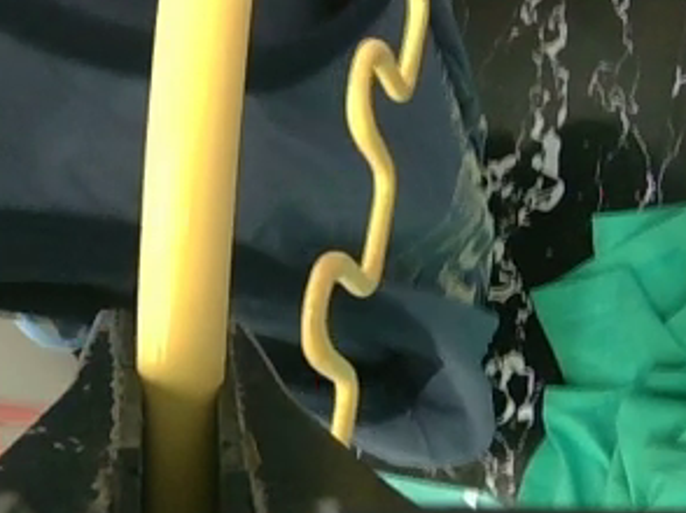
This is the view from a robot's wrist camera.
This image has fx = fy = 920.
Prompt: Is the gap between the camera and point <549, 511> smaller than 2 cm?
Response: Nope

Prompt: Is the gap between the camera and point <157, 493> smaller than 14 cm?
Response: Yep

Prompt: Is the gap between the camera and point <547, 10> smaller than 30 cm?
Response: Nope

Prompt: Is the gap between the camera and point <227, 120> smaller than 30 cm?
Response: Yep

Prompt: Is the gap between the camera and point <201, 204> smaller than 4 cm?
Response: Nope

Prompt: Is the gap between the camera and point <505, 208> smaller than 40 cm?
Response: Nope

